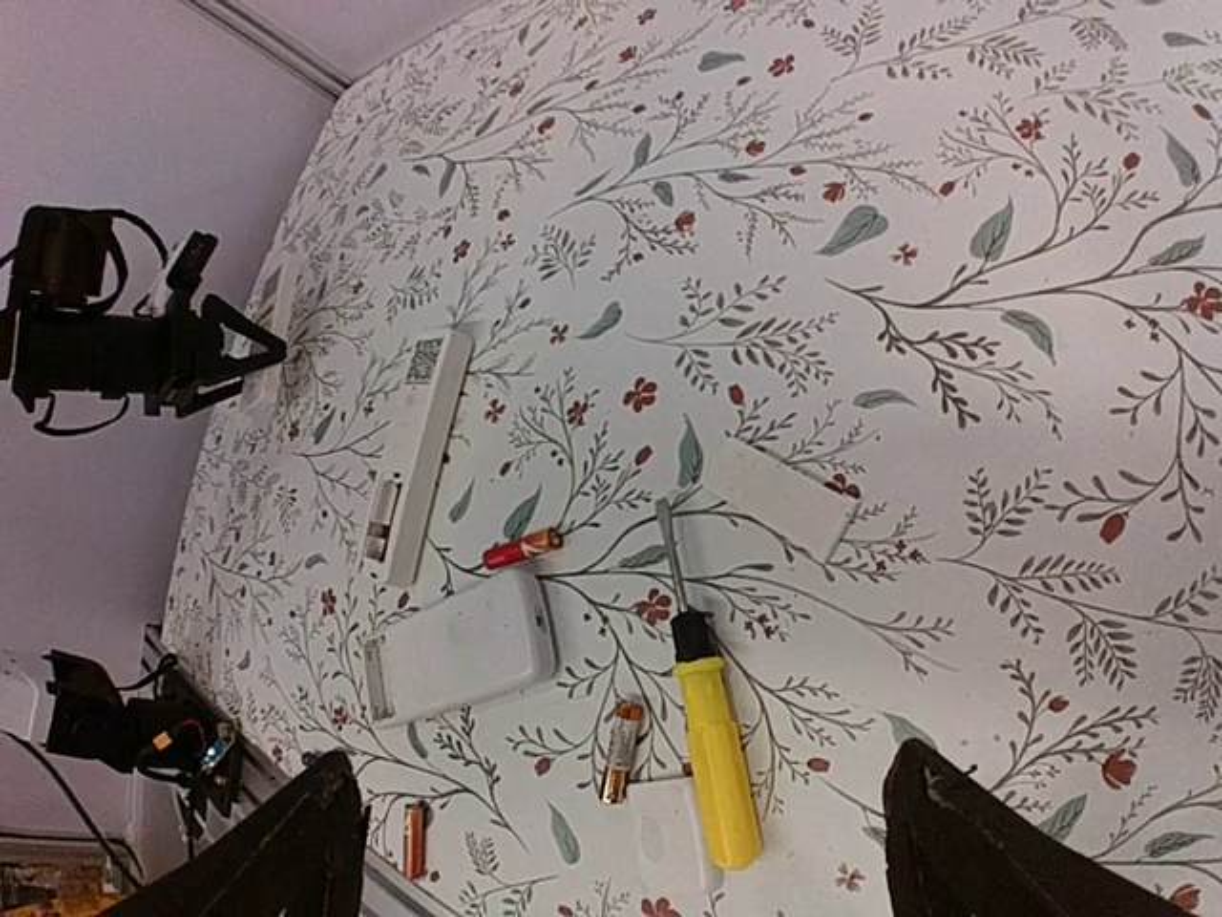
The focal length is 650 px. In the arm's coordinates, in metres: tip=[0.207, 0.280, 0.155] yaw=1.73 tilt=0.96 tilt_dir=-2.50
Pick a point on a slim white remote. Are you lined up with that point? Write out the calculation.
Slim white remote: pixel (424, 449)
Going straight down, the gripper lands at: (854, 724)
Gap right in the picture ≈ -0.209 m
Gap up in the picture ≈ 0.147 m
Picture right, in the arm's axes = (cos(yaw), sin(yaw)) = (cos(1.73), sin(1.73)) = (-0.159, 0.987)
Picture up, in the arm's axes = (-sin(yaw), cos(yaw)) = (-0.987, -0.159)
Move = gap right × picture right + gap up × picture up = -0.209 × (-0.159, 0.987) + 0.147 × (-0.987, -0.159) = (-0.112, -0.230) m
Goal = tip + move = (0.207, 0.280) + (-0.112, -0.230) = (0.095, 0.050) m
Length of the move = √((-0.112)² + (-0.230)²) = 0.256 m
Lined up (within 0.02 m)? 0.256 ≥ 0.02, so no
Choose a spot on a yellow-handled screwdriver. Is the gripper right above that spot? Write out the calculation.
Yellow-handled screwdriver: pixel (711, 734)
Going straight down, the gripper lands at: (854, 724)
Gap right in the picture ≈ -0.049 m
Gap up in the picture ≈ 0.000 m
Picture right, in the arm's axes = (cos(yaw), sin(yaw)) = (cos(1.73), sin(1.73)) = (-0.159, 0.987)
Picture up, in the arm's axes = (-sin(yaw), cos(yaw)) = (-0.987, -0.159)
Move = gap right × picture right + gap up × picture up = -0.049 × (-0.159, 0.987) + 0.000 × (-0.987, -0.159) = (0.008, -0.048) m
Goal = tip + move = (0.207, 0.280) + (0.008, -0.048) = (0.215, 0.232) m
Length of the move = √(0.008² + (-0.048)²) = 0.049 m
Lined up (within 0.02 m)? 0.049 ≥ 0.02, so no
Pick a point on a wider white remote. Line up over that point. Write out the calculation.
Wider white remote: pixel (461, 652)
Going straight down, the gripper lands at: (854, 724)
Gap right in the picture ≈ -0.173 m
Gap up in the picture ≈ 0.036 m
Picture right, in the arm's axes = (cos(yaw), sin(yaw)) = (cos(1.73), sin(1.73)) = (-0.159, 0.987)
Picture up, in the arm's axes = (-sin(yaw), cos(yaw)) = (-0.987, -0.159)
Move = gap right × picture right + gap up × picture up = -0.173 × (-0.159, 0.987) + 0.036 × (-0.987, -0.159) = (-0.008, -0.176) m
Goal = tip + move = (0.207, 0.280) + (-0.008, -0.176) = (0.199, 0.104) m
Length of the move = √((-0.008)² + (-0.176)²) = 0.176 m
Already lined up (within 0.02 m)? 0.176 ≥ 0.02, so no
